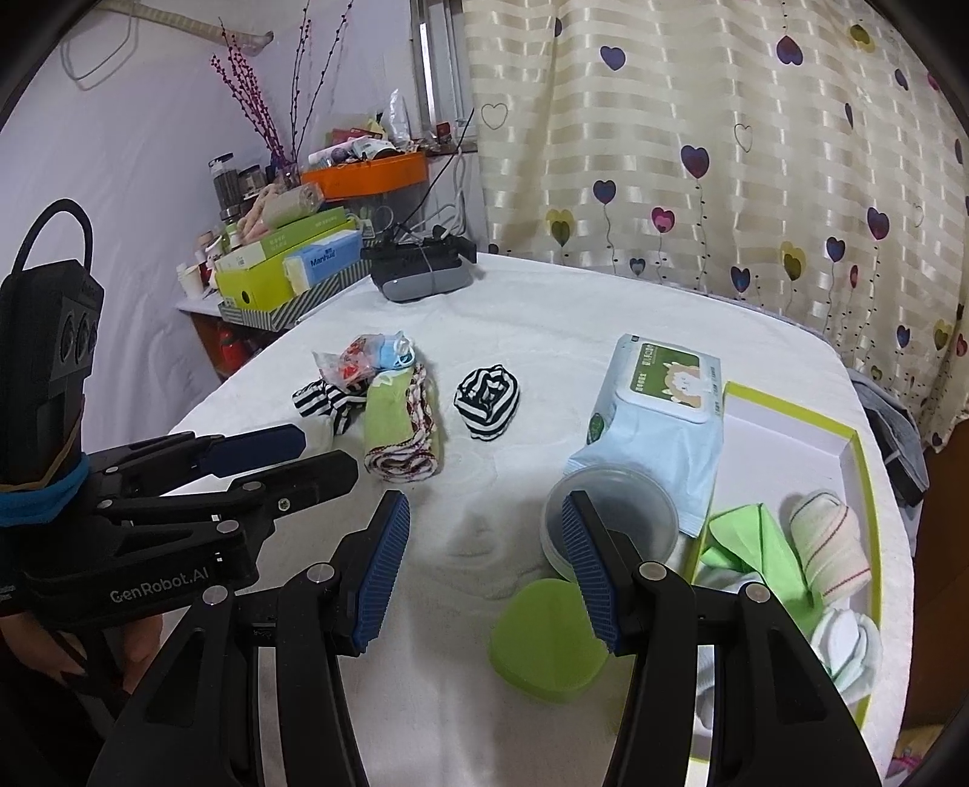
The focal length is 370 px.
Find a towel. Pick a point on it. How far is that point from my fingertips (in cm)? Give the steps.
Where the fingertips would meet: pixel (484, 508), depth ≈ 12.9 cm
Towel: pixel (401, 444), depth ≈ 24.5 cm
Ahead = object depth - fingertip depth = 24.5 - 12.9 = 11.6 cm
Right of the fingertips ≈ -5.4 cm
Down from the fingertips ≈ -1.1 cm
Distance = √(ahead² + right² + down²) = √(11.6² + (-5.4)² + (-1.1)²) = 12.8 cm
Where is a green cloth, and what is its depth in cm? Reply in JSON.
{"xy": [768, 553], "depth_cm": 16.9}
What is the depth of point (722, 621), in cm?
5.9
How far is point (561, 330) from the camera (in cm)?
40.7
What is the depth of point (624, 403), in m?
0.211
